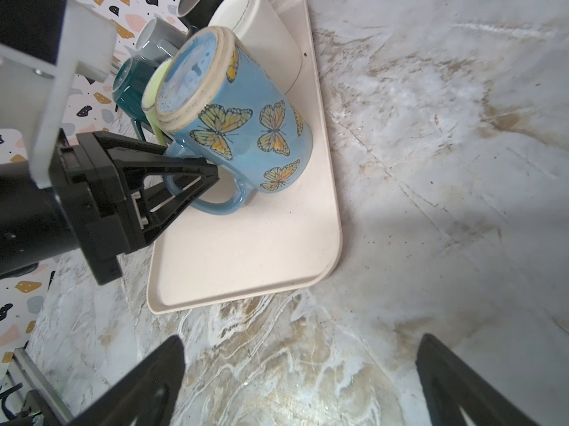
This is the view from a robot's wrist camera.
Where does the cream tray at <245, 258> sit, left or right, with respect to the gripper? left
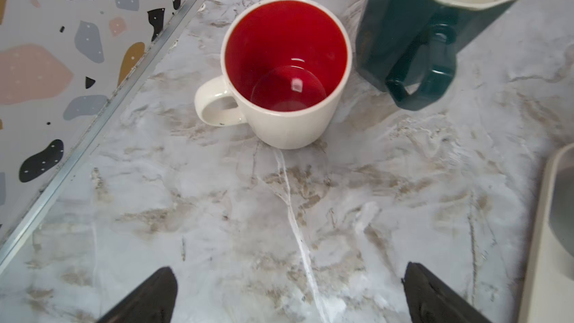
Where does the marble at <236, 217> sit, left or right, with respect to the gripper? left
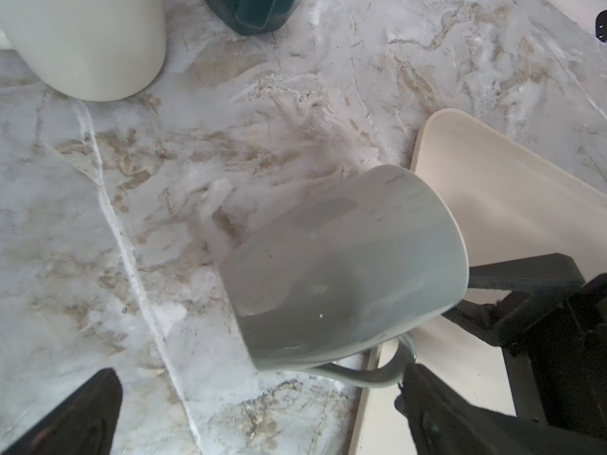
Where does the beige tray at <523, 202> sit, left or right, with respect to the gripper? right
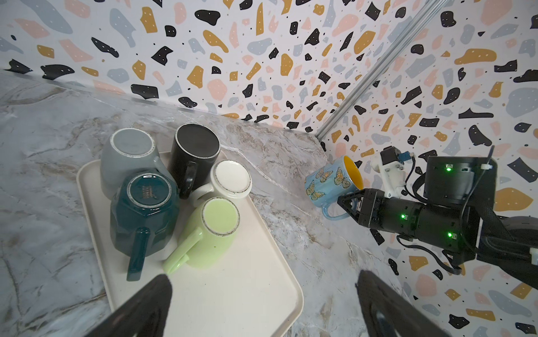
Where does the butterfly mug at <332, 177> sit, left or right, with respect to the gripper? right
